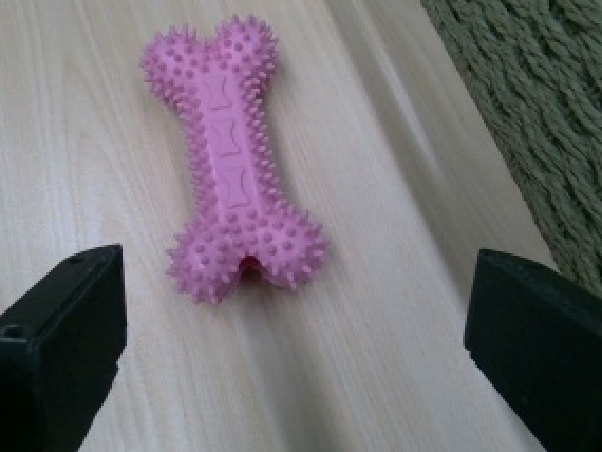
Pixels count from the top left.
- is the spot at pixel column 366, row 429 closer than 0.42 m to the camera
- yes
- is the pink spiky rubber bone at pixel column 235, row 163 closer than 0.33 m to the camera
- yes
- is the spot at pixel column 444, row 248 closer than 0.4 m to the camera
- yes
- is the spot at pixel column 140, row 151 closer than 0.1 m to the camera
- no
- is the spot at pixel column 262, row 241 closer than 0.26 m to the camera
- yes
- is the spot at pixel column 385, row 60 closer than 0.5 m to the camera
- yes
